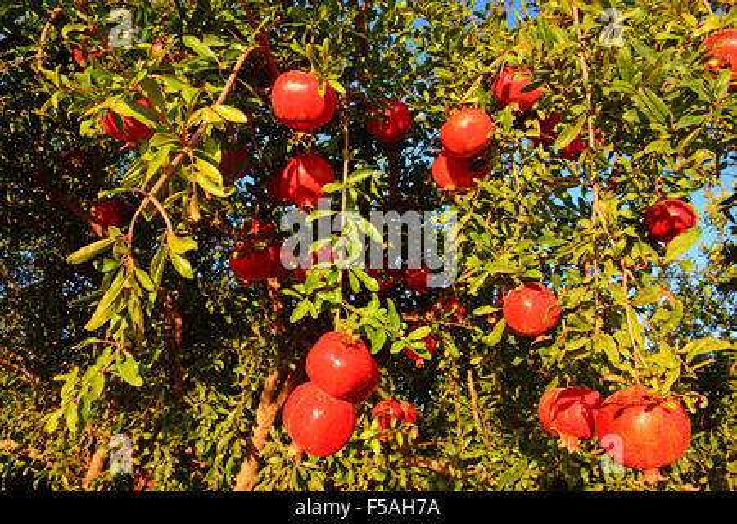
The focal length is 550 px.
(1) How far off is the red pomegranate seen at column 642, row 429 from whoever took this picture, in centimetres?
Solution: It's 51.4 cm away.
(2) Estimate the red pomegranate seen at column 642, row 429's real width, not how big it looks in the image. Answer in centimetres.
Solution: Around 9.0 cm across.
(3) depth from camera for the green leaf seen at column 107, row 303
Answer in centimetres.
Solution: Somewhere near 50.3 cm.
